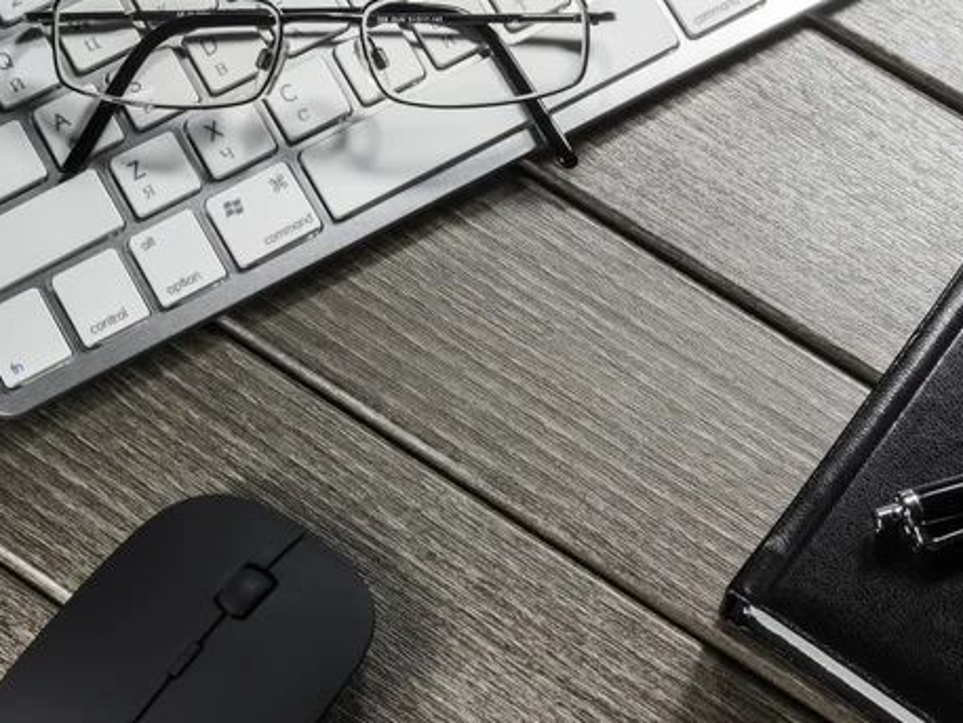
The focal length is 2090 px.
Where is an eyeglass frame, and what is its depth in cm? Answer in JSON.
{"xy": [321, 17], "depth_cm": 48.0}
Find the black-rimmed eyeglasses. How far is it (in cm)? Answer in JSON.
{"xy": [268, 32], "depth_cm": 47.9}
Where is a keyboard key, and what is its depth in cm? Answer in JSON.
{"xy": [462, 133], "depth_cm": 48.5}
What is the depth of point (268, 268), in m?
0.48
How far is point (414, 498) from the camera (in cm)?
47.7
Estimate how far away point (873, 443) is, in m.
0.46
